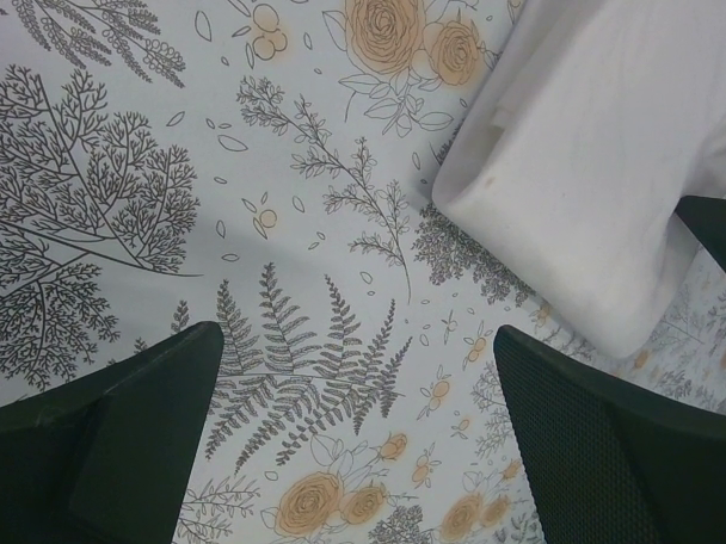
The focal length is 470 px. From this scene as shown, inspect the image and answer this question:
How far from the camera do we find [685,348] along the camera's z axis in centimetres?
48.2

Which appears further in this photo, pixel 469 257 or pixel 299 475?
pixel 469 257

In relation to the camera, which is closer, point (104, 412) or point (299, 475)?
point (104, 412)

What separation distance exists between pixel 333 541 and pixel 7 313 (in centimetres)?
21.2

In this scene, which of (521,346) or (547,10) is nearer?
(521,346)

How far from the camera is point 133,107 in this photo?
0.494ft

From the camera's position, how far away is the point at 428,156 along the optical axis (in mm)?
222

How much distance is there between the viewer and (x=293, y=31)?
171 millimetres

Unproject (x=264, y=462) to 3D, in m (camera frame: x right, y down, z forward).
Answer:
(-0.047, 0.092, 0.223)

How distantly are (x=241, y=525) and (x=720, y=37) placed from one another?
37.2 centimetres

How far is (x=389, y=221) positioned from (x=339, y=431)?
113 millimetres

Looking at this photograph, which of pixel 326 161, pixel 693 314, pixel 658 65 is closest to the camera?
pixel 326 161

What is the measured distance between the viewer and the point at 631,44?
0.751 feet

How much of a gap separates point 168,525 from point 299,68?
0.505 ft

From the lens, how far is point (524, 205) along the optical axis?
219 mm

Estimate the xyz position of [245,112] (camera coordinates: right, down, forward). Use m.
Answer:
(-0.043, -0.058, 0.170)

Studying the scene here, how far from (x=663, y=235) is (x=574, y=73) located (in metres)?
0.15

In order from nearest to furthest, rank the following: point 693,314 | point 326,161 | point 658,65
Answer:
1. point 326,161
2. point 658,65
3. point 693,314

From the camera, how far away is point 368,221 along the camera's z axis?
214 mm

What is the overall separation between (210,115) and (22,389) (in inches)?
4.51

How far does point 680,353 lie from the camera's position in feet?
1.57

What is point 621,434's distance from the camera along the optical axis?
0.08 m

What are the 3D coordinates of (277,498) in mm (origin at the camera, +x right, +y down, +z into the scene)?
(-43, 115, 235)
